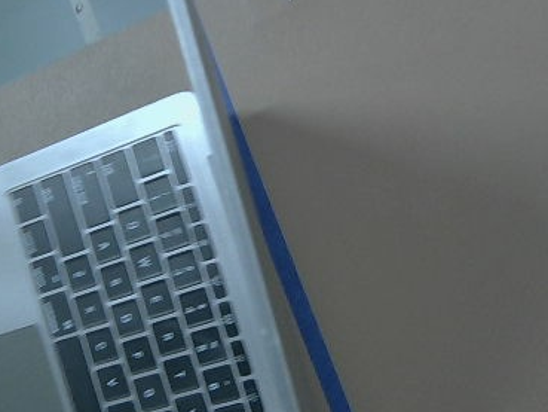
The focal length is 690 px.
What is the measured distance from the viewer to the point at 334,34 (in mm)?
350

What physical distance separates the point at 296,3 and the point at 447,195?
4.93 inches

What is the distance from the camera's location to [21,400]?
37.8 centimetres

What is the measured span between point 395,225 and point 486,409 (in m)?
0.101

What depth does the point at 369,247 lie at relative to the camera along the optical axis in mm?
350

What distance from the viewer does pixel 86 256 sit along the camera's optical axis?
1.216ft

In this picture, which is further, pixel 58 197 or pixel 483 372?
pixel 58 197

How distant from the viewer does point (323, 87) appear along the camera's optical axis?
352 millimetres

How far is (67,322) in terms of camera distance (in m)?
0.372

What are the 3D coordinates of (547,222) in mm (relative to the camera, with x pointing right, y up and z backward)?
(133, -8, -330)

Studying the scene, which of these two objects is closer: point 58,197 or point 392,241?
point 392,241

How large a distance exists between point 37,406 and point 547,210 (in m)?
0.283

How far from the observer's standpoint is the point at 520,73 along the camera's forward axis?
331mm

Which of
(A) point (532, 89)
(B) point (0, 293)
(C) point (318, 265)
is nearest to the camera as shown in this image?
(A) point (532, 89)

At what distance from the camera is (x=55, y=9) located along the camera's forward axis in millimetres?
1306

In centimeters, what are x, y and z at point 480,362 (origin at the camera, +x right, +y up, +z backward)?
(10.2, -7.7, -33.9)

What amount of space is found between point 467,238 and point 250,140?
0.121m

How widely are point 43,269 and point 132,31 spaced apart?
13.7cm

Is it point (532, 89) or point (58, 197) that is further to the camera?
point (58, 197)

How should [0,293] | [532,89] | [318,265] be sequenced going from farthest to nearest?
1. [0,293]
2. [318,265]
3. [532,89]

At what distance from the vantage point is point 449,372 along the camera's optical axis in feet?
1.124

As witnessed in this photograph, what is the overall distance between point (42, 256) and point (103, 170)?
5.8cm

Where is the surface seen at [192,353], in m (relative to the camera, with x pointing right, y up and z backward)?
(-0.042, -0.076, -0.359)
